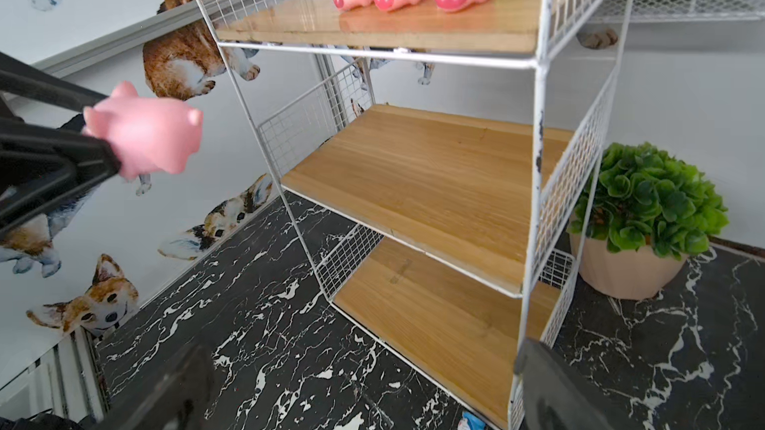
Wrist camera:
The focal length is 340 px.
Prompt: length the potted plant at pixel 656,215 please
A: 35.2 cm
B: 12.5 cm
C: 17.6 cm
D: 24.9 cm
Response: C

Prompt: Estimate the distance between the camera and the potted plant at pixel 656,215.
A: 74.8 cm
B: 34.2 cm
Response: B

